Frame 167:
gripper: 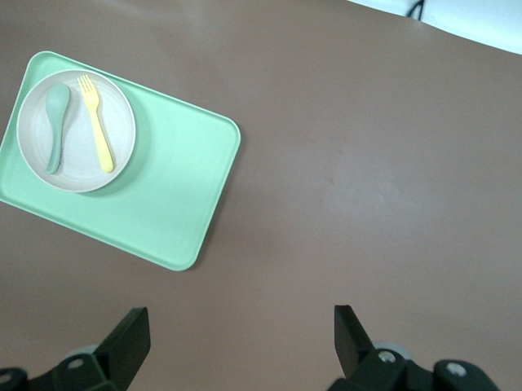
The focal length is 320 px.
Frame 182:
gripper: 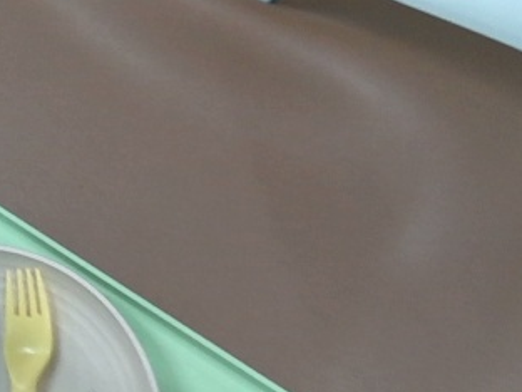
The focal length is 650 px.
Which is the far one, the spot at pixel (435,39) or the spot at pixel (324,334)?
The spot at pixel (435,39).

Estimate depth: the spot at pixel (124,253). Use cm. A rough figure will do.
34 cm.

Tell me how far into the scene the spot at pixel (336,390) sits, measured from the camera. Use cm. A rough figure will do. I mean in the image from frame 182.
33 cm.

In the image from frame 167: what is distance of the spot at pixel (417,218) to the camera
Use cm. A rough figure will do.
51 cm.

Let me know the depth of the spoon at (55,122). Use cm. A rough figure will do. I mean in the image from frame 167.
51 cm.

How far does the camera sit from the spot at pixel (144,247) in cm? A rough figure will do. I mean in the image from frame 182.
34 cm.

